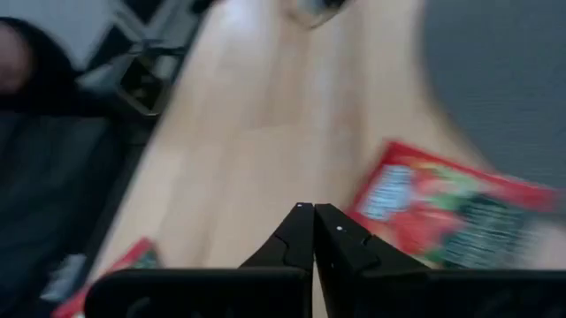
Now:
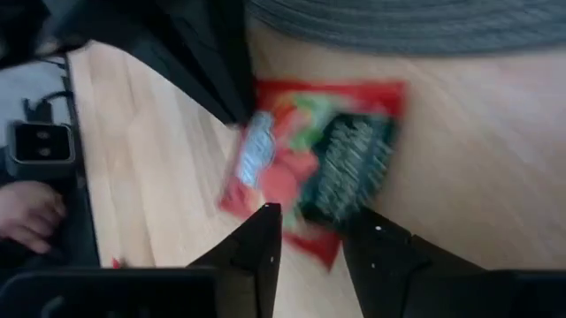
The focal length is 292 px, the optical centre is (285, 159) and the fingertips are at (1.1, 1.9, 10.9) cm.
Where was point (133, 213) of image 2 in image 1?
[199, 209]
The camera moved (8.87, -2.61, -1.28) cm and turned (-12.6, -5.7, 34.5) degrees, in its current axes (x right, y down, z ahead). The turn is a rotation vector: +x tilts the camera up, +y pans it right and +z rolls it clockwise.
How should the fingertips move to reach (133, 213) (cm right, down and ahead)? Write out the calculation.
In image 1: (199, 209)
Lens distortion: small
With the camera's turn undone = (199, 209) rotated by (12.6, 5.7, -34.5) degrees = (253, 177)
Disparity in x = 253 − 133 = 120 px
Pixels from centre = 253 − 285 = -32 px
Depth = (focal length × move right − pixels from centre × move ahead) ÷ disparity = (292 × 8.87 − (-32) × (-1.28)) ÷ 120 = (2590.04 − 40.96) ÷ 120 = 2549.08 ÷ 120 = 21.2 cm
Right of the camera ≈ -11.2 cm
Down from the camera ≈ 3.9 cm
From the fingertips = (right, down, depth) − fingertips = (-11.2, 3.9, 21.2) − (1.1, 1.9, 10.9) = (-12.3, 2.0, 10.3) cm
Between the fingers? no
